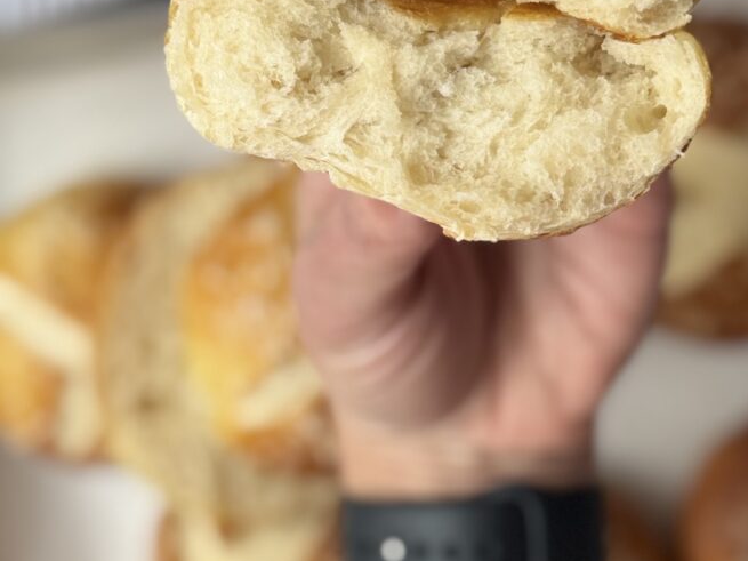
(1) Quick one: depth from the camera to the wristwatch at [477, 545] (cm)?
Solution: 42.7 cm
